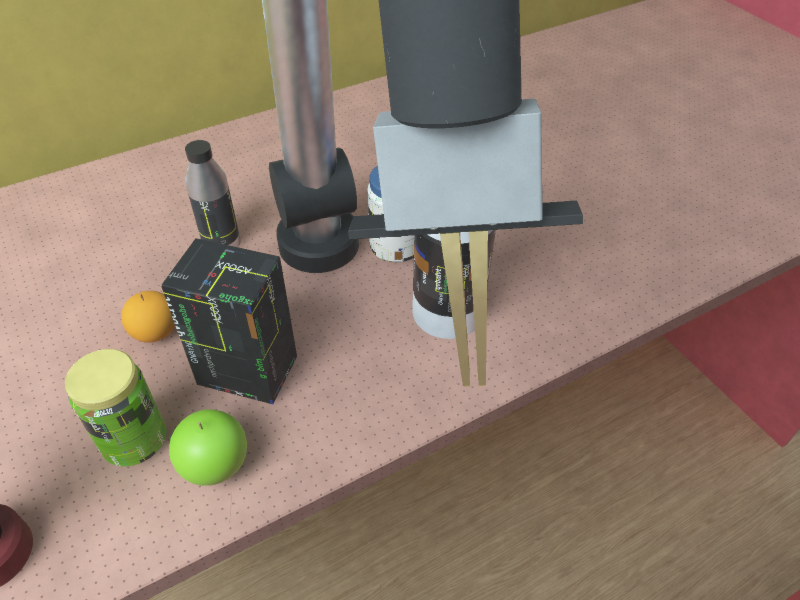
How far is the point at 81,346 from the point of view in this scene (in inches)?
32.16

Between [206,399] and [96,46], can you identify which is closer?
[206,399]

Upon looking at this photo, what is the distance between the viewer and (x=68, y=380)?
64.0 centimetres

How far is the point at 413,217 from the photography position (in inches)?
15.37

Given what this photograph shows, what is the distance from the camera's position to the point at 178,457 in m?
0.657

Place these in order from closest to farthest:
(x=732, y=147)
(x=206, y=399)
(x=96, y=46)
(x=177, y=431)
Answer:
(x=177, y=431) < (x=206, y=399) < (x=96, y=46) < (x=732, y=147)

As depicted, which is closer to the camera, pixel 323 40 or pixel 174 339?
pixel 323 40

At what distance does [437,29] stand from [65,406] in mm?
630

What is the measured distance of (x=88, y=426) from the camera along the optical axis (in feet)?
2.149

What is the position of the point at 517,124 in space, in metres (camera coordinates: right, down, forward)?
(0.061, -0.091, 0.361)

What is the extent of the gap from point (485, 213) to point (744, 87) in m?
1.046

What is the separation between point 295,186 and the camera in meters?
0.814

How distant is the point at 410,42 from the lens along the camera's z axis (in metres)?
0.334

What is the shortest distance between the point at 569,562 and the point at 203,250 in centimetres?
122.4

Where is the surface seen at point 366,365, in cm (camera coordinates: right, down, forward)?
(-3.9, 7.6, 80.0)

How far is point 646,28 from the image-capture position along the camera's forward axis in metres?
1.357

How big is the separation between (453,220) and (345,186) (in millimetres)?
461
